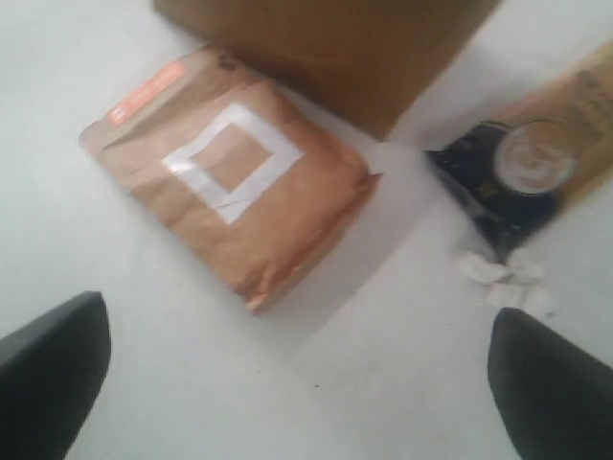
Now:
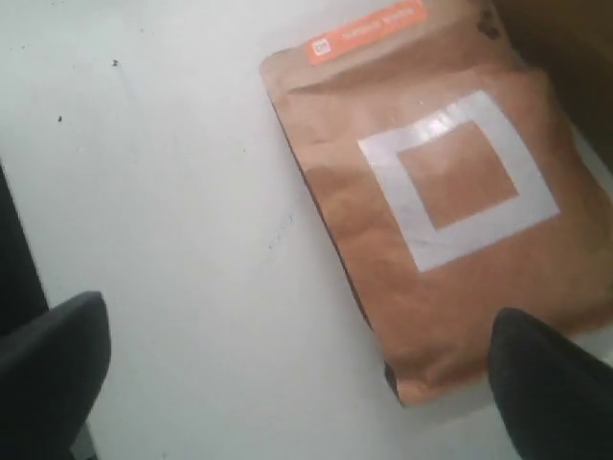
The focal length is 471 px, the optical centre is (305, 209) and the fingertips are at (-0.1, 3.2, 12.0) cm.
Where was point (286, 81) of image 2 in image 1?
[100, 142]
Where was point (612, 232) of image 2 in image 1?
[341, 154]
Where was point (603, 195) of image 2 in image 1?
[326, 133]
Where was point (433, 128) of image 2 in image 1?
[208, 135]
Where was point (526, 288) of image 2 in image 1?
[300, 207]
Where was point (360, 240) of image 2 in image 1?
[184, 221]
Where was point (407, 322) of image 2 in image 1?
[234, 260]
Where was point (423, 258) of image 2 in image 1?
[228, 215]
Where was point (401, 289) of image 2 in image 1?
[222, 241]
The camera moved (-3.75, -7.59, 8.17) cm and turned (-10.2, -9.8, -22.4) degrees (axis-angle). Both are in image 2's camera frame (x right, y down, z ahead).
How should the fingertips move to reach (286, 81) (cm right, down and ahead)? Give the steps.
In image 1: (100, 142)
Lens distortion: small
Without the rotation = (100, 142) rotated by (10.2, 9.8, 22.4) degrees = (236, 2)
Parallax in y = 2 - 81 = -79 px
Pixels from centre = 2 - 209 = -207 px
Depth = (focal length · move down - pixels from centre · move ahead) / parallax = (471 · (-7.59) - (-207) · 8.17) / (-79) = (-3574.89 - (-1691.19)) / (-79) = -1883.7 / (-79) = 23.8 cm
Right of the camera = (x - centre x) · depth / focal length = (286 - 305) · 23.8 / 471 = -1.0 cm
Down from the camera = (y - centre y) · depth / focal length = (81 - 209) · 23.8 / 471 = -6.5 cm
Offset = (right, down, depth) - fingertips = (-1.0, -6.5, 23.8) - (-0.1, 3.2, 12.0) = (-0.9, -9.7, 11.8) cm
Is that point where the fingertips would close? no
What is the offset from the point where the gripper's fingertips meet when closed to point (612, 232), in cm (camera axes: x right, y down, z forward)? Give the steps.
In image 1: (341, 154)
Lens distortion: small
Without the rotation = (341, 154) rotated by (10.2, 9.8, 22.4) degrees = (462, 101)
Parallax in x = 462 - 612 = -150 px
Pixels from centre = 462 - 305 = 157 px
Depth = (focal length · move right - pixels from centre · move ahead) / parallax = (471 · (-3.75) - 157 · 8.17) / (-150) = (-1766.25 - 1282.69) / (-150) = -3048.94 / (-150) = 20.3 cm
Right of the camera = (x - centre x) · depth / focal length = (612 - 305) · 20.3 / 471 = 13.2 cm
Down from the camera = (y - centre y) · depth / focal length = (232 - 209) · 20.3 / 471 = 1.0 cm
Offset = (right, down, depth) - fingertips = (13.2, 1.0, 20.3) - (-0.1, 3.2, 12.0) = (13.3, -2.2, 8.3) cm
Is that point where the fingertips would close? no
